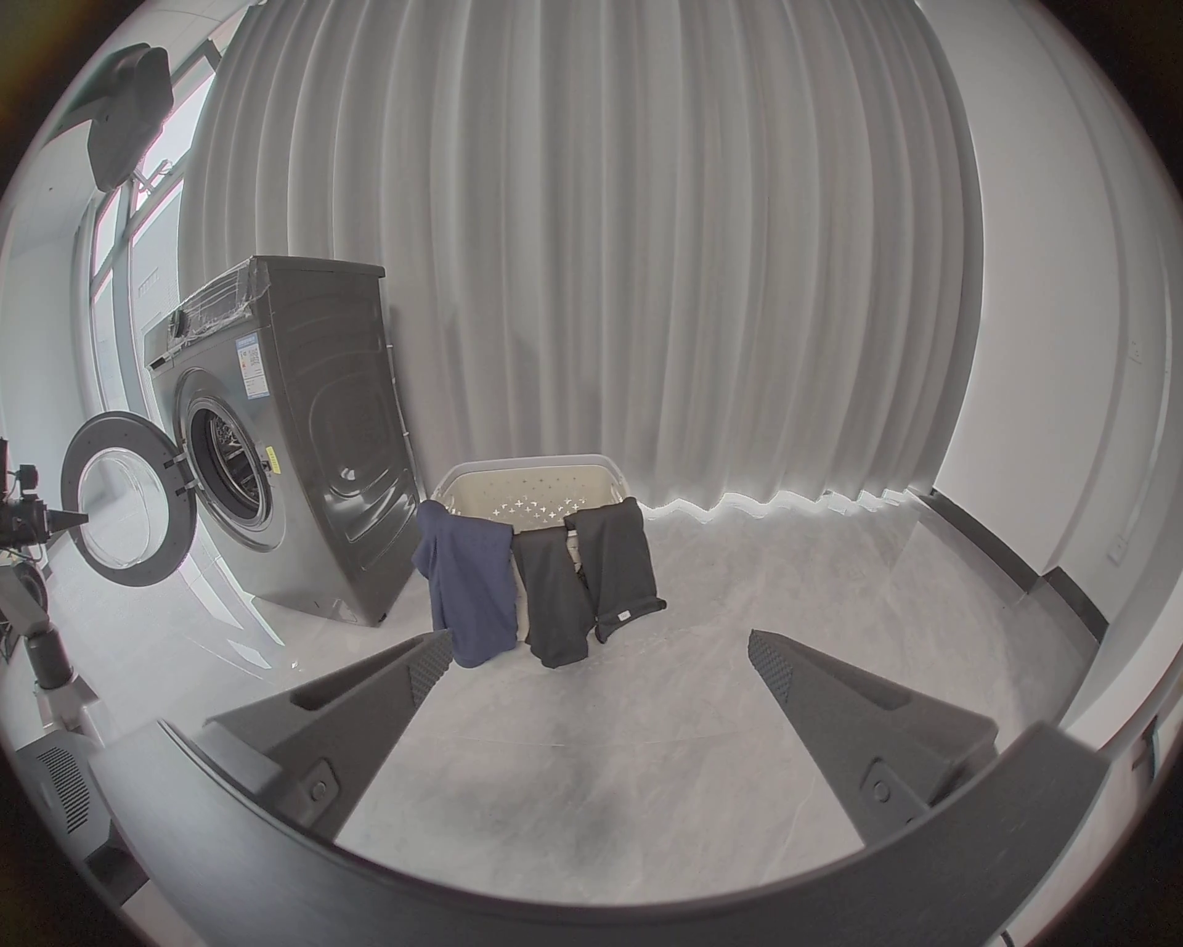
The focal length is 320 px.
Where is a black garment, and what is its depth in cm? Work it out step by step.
Position in the image: (613, 547)
Opposite edges: (585, 578), (651, 560)
Span in the image = sqrt((651 - 585)^2 + (578 - 560)^2) = 68 px
Actual span: about 12.5 cm
Distance = focal length * actual span / span in the image = 320 * 12.5 / 68 = 58.8 cm
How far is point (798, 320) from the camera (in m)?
0.854
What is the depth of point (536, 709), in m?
0.542
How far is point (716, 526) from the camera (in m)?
1.086
